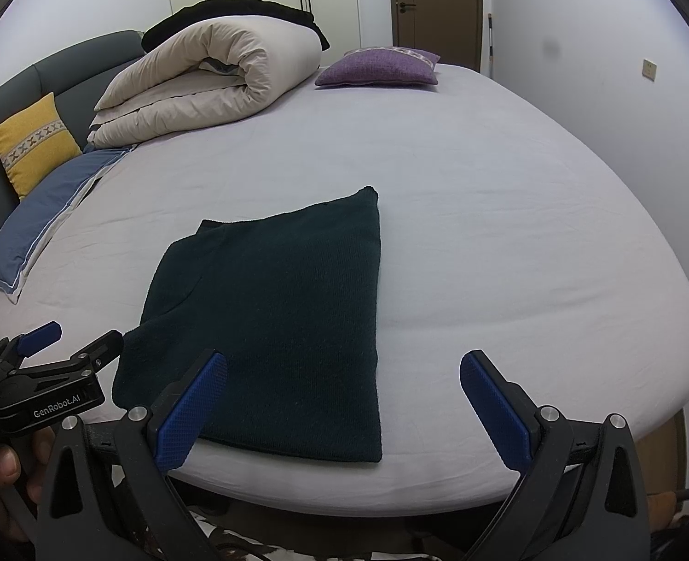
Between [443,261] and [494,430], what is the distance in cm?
17.9

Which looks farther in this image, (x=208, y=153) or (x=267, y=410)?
(x=208, y=153)

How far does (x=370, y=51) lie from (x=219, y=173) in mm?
553

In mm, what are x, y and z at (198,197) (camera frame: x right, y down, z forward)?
(-210, -118, 356)

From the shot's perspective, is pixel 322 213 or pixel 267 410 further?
pixel 322 213

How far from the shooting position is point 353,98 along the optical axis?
0.584m

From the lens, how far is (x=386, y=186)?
1.056ft

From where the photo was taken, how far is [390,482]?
137mm

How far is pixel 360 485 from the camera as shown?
0.450ft

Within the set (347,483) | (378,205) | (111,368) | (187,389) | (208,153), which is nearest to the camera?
(187,389)

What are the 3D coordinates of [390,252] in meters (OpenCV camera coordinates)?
(0.042, -0.025, 0.252)

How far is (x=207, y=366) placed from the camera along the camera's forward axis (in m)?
0.098

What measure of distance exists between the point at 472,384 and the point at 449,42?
2.535 meters

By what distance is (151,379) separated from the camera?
0.597 feet

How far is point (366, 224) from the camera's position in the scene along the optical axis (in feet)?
0.879

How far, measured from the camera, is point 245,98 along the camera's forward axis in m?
0.546

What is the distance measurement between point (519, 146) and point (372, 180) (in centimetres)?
29.5

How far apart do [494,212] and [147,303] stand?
0.381 m

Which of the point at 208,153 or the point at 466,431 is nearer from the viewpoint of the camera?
the point at 466,431

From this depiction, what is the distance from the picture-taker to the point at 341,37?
1.513 metres

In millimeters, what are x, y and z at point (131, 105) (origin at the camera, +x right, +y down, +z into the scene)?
(-599, -484, 503)

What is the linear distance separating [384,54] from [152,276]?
73.7 centimetres

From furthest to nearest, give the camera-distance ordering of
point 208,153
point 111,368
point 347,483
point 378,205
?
point 208,153, point 378,205, point 111,368, point 347,483
